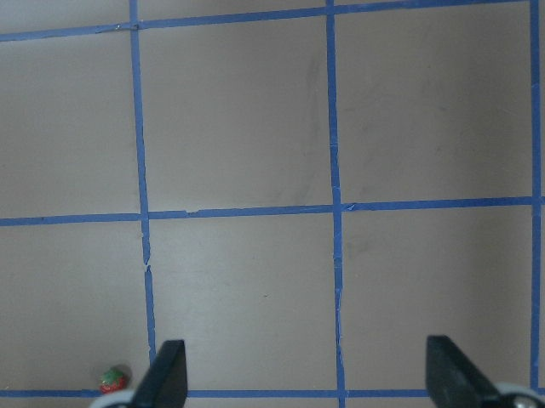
Depth of point column 295, row 359 from the viewer, in millimetres? Digits only.
=> 502
Judge whether point column 306, row 16 lies more than 200 millimeters away from the camera. Write 1 for yes and 0 for no.
=> 1
In this picture, how far from the camera is point column 268, row 240, in millimetres? Digits only.
=> 494
Compute the depth of point column 364, row 269 in camera coordinates. In millimetres, please. Digits only.
=> 488
Point column 143, row 250 closer than 250 millimeters to the lens? Write 1 for yes and 0 for no.
=> 0
What's the depth of point column 524, row 131 in this frame, in millimetres? Digits only.
=> 463
Please report the distance between the lens and point column 201, row 64. In millimetres, please. Digits only.
=> 484
